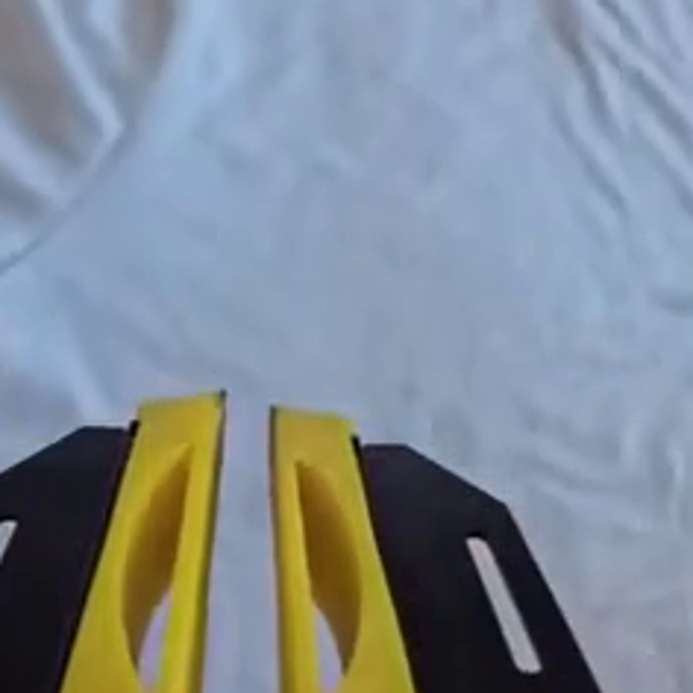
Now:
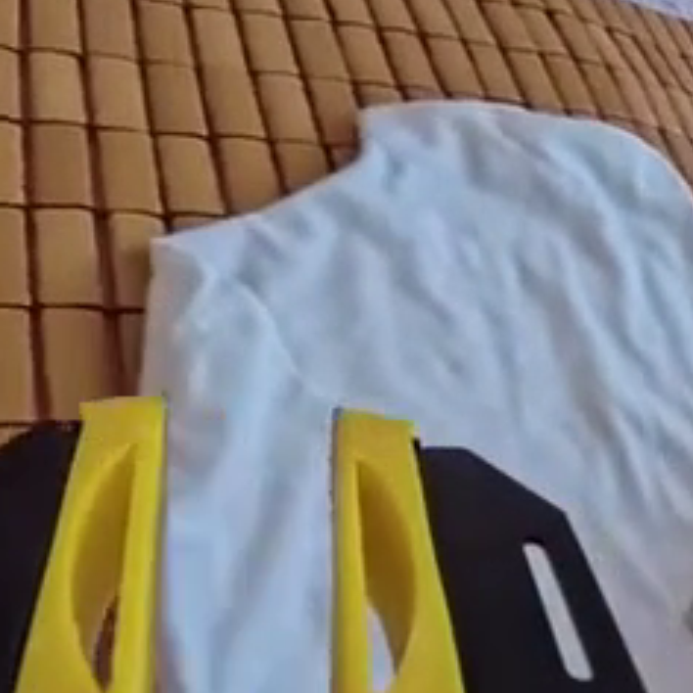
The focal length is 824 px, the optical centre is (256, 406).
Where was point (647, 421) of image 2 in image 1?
[623, 60]
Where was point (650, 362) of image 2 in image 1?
[629, 21]
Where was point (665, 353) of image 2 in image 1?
[645, 19]
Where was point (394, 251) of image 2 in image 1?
out of view
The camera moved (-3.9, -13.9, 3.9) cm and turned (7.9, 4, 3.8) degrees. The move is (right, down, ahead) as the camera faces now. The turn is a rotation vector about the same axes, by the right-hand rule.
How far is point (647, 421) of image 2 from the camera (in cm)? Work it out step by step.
Match in image 1: (623, 60)
Lens distortion: too large to triangulate
Depth by eye ≈ 36.9 cm
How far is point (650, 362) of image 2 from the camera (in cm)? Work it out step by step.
Match in image 1: (629, 21)
Lens distortion: too large to triangulate
Depth by eye ≈ 38.6 cm
